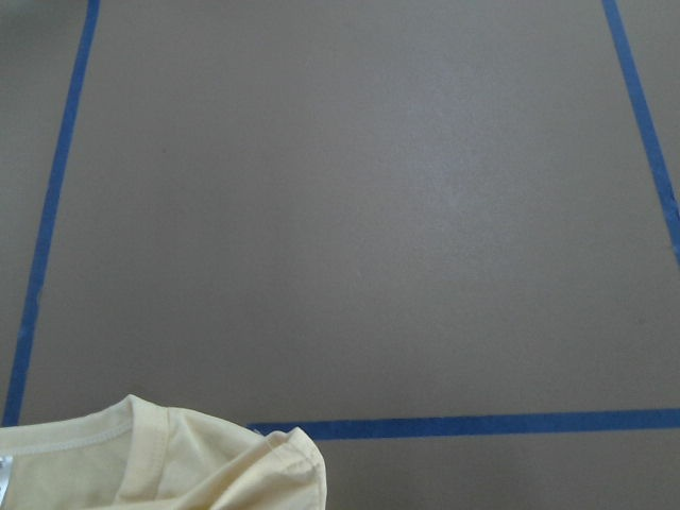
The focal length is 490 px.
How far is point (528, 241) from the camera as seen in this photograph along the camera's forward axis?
300 millimetres

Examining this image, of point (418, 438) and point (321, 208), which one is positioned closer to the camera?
point (418, 438)

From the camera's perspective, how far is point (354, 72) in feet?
1.170

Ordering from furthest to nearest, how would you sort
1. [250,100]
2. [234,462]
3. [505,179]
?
[250,100]
[505,179]
[234,462]

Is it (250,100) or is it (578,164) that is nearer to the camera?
(578,164)

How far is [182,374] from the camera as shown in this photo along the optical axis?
284 mm

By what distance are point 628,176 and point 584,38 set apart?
0.115 meters

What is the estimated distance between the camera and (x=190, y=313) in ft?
0.974

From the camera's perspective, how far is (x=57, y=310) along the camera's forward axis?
30.3 cm

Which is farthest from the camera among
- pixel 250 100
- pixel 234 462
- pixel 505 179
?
pixel 250 100

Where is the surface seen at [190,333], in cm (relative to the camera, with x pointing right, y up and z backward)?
(-9.0, -4.7, -29.2)

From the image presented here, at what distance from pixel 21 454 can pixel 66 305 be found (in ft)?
0.284

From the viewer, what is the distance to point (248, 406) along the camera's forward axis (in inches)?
10.82

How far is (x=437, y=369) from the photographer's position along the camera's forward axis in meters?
0.276

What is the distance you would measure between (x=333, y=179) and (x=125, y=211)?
139 mm

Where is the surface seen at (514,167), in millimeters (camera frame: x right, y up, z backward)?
(113, 56, -320)

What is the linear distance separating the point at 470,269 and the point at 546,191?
0.073m

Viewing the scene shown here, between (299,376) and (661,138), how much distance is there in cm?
27.8

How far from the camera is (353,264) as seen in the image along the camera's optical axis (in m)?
0.302

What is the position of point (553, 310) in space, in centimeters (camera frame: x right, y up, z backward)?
(12.2, -3.3, -28.4)

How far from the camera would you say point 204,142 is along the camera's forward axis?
342mm

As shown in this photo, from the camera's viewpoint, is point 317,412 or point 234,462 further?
point 317,412

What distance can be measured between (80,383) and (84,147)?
166 millimetres
